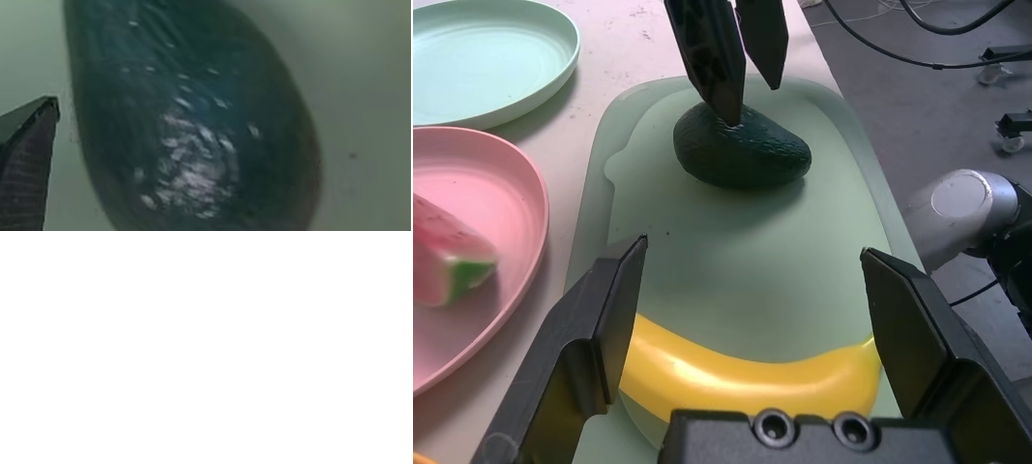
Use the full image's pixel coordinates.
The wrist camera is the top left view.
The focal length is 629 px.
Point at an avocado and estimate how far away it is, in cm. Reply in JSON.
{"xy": [190, 121], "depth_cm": 14.1}
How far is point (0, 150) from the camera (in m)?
0.10
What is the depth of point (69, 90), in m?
0.18
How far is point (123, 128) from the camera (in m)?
0.15
